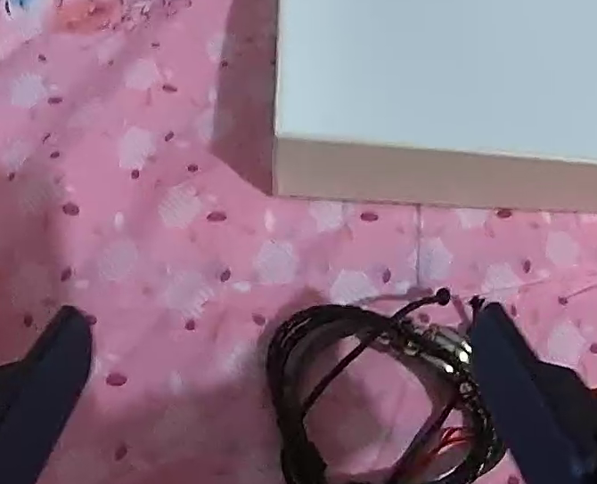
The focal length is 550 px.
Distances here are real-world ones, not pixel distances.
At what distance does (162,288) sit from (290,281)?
0.133ft

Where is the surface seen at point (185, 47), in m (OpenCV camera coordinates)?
(-0.048, -0.082, 0.221)

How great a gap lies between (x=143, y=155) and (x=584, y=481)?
0.172m

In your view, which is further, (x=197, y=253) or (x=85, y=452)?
(x=197, y=253)

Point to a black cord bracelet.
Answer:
(368, 403)

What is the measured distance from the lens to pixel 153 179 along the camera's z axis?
0.189 metres

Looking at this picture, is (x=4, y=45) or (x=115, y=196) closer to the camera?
(x=115, y=196)

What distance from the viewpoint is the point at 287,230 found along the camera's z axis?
18.5cm

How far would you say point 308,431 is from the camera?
0.153 m

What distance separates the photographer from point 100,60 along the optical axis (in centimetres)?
21.2

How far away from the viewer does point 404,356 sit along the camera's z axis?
166mm

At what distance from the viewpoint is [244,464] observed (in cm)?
14.6

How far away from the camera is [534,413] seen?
83 millimetres

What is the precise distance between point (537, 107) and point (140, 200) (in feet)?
0.560

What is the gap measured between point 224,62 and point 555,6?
7.44 inches

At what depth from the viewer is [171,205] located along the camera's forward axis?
0.606ft

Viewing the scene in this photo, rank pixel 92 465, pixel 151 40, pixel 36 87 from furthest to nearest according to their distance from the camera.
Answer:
1. pixel 151 40
2. pixel 36 87
3. pixel 92 465

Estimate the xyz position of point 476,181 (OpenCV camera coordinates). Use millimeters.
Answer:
(60, -20, 179)

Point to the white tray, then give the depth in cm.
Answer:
(546,189), 18.2 cm
